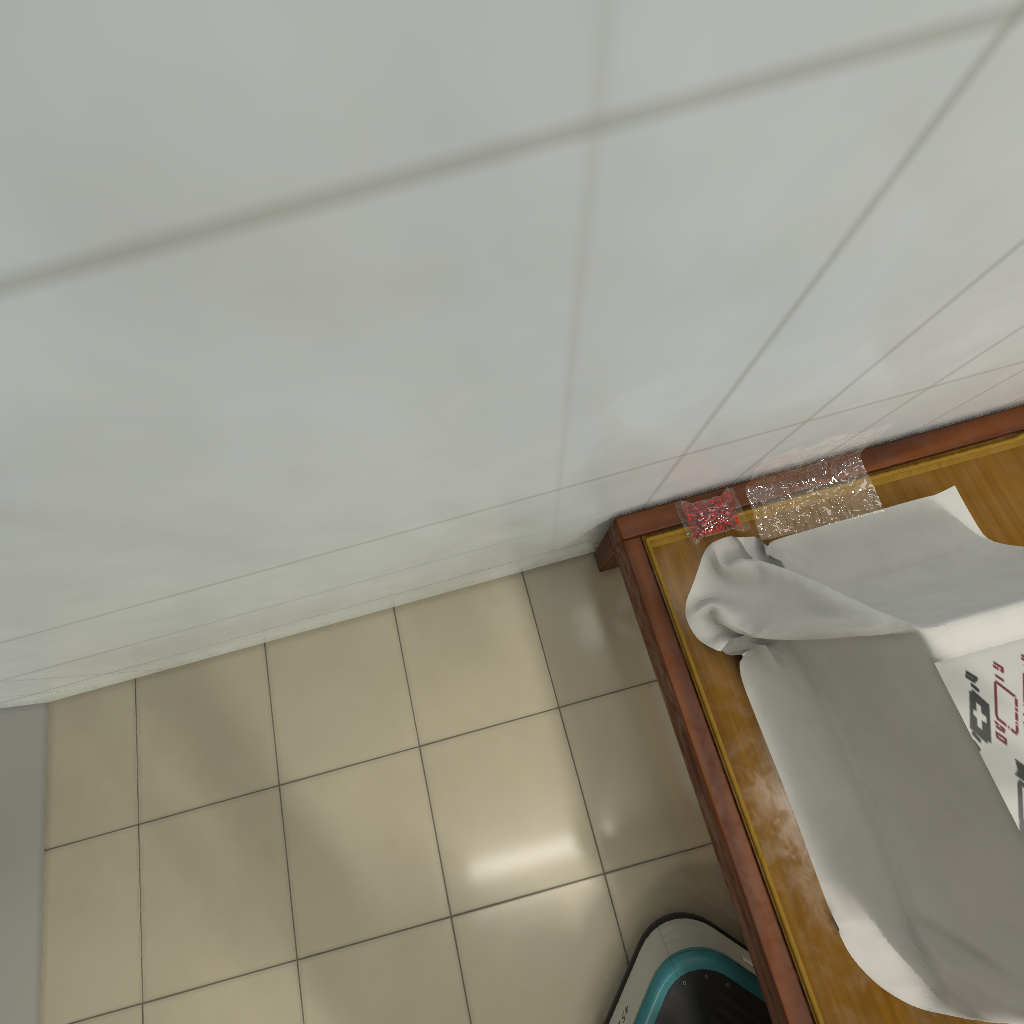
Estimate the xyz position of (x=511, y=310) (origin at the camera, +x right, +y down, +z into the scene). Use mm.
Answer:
(0, -133, 298)

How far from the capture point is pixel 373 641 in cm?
133.9

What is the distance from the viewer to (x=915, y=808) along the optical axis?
2.309 ft

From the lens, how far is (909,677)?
0.647 meters

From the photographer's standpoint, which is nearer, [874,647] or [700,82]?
[700,82]

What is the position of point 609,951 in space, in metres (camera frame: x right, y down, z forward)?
(0.238, 1.073, 1.100)

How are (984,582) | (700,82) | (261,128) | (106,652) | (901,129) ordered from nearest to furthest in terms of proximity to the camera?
(261,128), (700,82), (901,129), (984,582), (106,652)

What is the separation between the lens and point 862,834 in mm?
779

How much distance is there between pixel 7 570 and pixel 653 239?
0.672m

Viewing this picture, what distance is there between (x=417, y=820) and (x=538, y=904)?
366mm

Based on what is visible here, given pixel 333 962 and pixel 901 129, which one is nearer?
pixel 901 129

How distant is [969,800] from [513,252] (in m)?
0.884

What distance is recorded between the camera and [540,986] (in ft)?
3.576

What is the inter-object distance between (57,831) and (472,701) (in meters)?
1.210

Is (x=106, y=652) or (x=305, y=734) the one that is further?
(x=305, y=734)

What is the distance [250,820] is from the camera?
1231 millimetres

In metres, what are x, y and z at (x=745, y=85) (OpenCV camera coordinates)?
(0.105, -0.191, 0.202)

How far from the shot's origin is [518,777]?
1.215 metres

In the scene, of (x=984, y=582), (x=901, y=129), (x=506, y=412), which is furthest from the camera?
(x=984, y=582)

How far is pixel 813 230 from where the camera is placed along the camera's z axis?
0.301 metres

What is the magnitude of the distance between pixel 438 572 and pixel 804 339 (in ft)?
2.695

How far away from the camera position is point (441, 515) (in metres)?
0.661

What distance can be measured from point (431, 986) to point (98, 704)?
1.216 m
